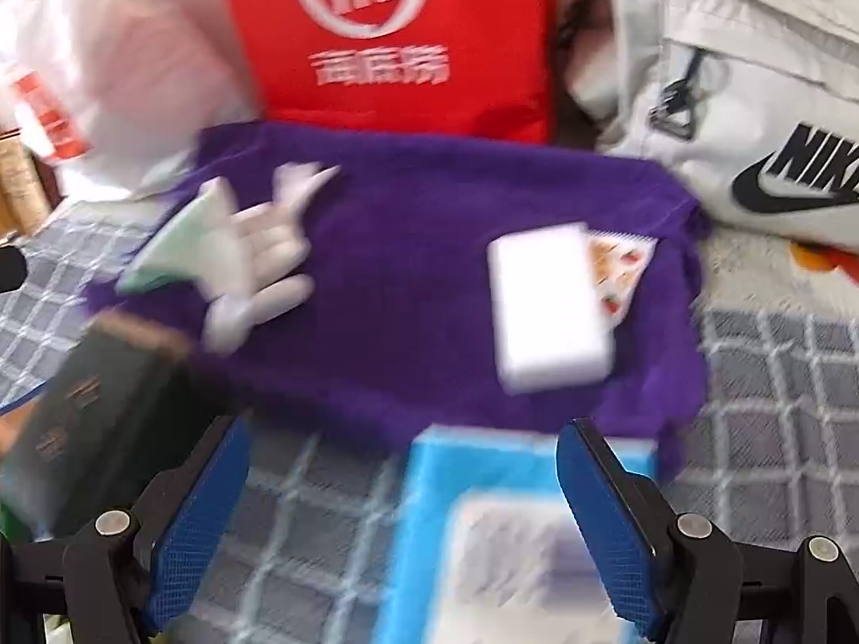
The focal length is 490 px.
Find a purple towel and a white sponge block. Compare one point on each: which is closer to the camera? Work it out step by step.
Purple towel: at (434, 295), depth ≈ 28.5 cm
White sponge block: at (546, 303), depth ≈ 22.7 cm
Depths: 22.7 < 28.5
Closer to the camera: white sponge block
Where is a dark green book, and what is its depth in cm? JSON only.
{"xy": [83, 415], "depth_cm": 19.5}
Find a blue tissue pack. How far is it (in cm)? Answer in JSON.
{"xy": [514, 614], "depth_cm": 12.9}
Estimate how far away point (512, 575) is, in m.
0.138
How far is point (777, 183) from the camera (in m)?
0.247
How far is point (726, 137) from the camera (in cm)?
25.0
